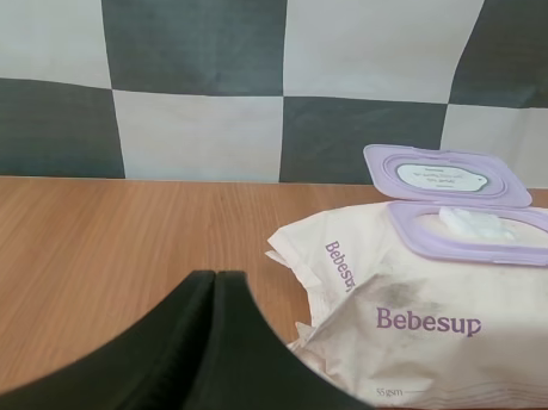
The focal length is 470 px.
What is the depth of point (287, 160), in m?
0.45
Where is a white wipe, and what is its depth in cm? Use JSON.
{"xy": [414, 331], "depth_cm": 23.0}
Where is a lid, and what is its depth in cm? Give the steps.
Pixel: (448, 176)
Edge pixels: (371, 170), (522, 183)
Apparent size = √((522 - 371)² + (183 - 170)²) = 152 px
Real size ≈ 11.0 cm
Distance from the camera = focal length · real size / apparent size = 470 · 11.0 / 152 = 34.0 cm
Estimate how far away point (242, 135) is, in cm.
43.9
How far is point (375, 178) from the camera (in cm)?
32.0
